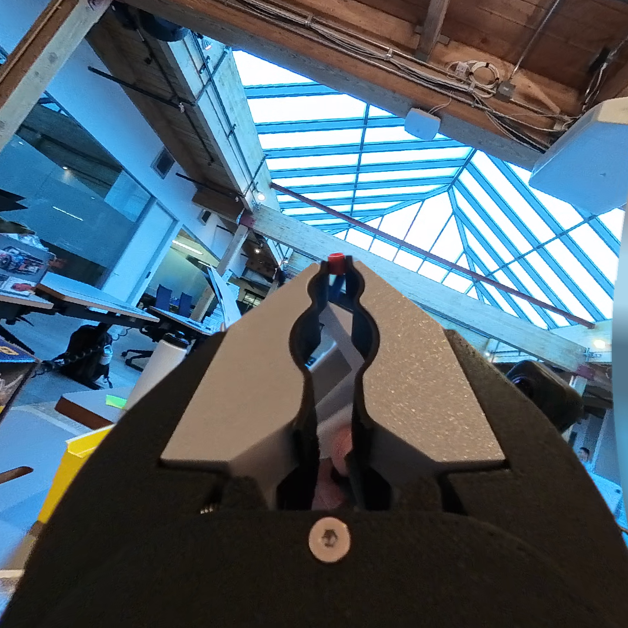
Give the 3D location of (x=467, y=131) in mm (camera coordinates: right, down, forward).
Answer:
(1097, -1293, 2332)

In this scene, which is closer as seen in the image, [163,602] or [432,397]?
[163,602]

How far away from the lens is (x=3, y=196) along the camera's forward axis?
4.837 feet

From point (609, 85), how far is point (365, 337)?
307.0 cm

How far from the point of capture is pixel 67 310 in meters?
2.33

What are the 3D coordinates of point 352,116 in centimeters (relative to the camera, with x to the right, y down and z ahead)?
(56.1, -277.3, 472.9)

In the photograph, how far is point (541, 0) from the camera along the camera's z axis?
73.43 inches

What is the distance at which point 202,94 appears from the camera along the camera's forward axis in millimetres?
4154

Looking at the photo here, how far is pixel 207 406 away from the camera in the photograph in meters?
0.08

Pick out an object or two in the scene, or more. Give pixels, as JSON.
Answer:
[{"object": "yellow bin", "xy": [78, 460]}]

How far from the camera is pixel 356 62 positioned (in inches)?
92.42

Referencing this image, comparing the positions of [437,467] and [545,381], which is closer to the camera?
[437,467]

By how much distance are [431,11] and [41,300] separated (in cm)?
280.3

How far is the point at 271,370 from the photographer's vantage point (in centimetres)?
8.5

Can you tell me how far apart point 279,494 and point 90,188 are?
240.61 inches

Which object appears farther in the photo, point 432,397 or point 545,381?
point 545,381

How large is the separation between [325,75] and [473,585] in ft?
9.94

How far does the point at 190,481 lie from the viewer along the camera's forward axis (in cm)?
6.5
